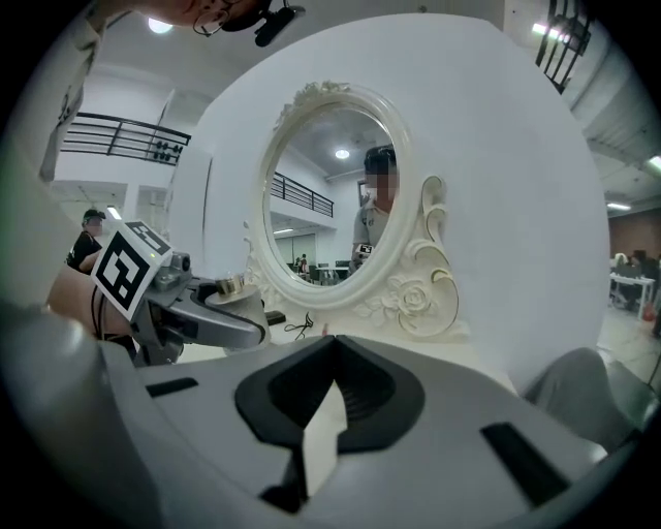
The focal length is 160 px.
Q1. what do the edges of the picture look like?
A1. dark corners with strong fisheye distortion

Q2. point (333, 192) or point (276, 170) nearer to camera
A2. Between point (333, 192) and point (276, 170), the one that comes first in depth is point (333, 192).

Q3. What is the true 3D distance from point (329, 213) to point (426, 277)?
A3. Measured point to point, point (329, 213) and point (426, 277) are 11.0in apart.

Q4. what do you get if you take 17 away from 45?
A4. you get 28.

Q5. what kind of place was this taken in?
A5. a big indoor room with a railed balcony

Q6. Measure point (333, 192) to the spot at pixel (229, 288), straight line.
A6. The distance of point (333, 192) from the spot at pixel (229, 288) is about 13.5in.

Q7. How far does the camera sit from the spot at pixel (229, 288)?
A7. The estimated depth of the spot at pixel (229, 288) from the camera is 6.1in.

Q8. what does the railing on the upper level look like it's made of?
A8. it looks like it's made of dark metal bars.

